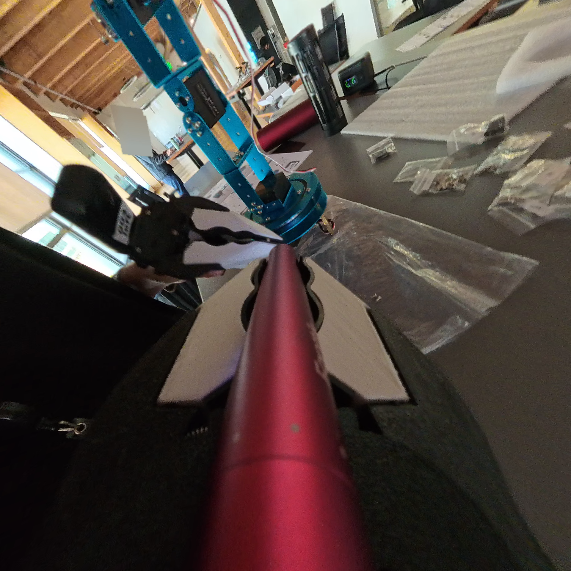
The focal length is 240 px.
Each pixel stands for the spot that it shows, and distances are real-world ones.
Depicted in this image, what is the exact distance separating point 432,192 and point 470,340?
0.619ft

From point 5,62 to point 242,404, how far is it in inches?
285.21

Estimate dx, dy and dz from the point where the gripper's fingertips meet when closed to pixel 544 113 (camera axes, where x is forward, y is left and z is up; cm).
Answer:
(11.2, -28.7, 17.4)

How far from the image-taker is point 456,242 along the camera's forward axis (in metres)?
0.231

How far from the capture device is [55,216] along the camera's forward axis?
314.8 cm

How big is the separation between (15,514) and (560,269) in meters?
0.414

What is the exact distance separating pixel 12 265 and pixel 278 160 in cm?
56.7

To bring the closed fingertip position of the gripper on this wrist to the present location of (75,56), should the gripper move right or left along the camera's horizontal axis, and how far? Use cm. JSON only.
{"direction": "left", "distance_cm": 411.8}

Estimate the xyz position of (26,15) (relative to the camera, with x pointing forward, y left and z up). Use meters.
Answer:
(3.417, 3.696, 3.858)

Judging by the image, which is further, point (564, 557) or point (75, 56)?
point (75, 56)

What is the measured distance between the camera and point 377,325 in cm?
8.7

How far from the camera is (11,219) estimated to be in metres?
2.135

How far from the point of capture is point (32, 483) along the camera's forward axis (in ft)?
0.561

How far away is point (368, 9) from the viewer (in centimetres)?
401.3

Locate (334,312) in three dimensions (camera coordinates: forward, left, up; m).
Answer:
(0.092, -0.019, -0.010)

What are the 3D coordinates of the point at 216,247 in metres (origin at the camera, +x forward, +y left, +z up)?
(0.244, 0.070, 0.039)

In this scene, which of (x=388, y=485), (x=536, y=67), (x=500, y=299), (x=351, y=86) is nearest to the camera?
(x=388, y=485)

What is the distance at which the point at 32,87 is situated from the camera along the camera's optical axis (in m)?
4.522

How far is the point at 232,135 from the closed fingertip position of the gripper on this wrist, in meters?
0.227

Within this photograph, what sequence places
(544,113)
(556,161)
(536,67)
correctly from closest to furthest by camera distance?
1. (556,161)
2. (544,113)
3. (536,67)

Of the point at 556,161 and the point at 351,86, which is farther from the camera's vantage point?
the point at 351,86

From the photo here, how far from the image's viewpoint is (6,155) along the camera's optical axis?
3.271 metres

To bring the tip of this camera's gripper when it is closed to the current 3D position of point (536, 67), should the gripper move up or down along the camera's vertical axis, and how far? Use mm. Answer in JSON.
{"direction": "up", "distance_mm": 244}

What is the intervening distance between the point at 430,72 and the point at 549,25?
0.168 meters

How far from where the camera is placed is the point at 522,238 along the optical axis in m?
0.202

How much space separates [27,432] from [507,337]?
14.20 inches

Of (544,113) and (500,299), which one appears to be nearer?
(500,299)
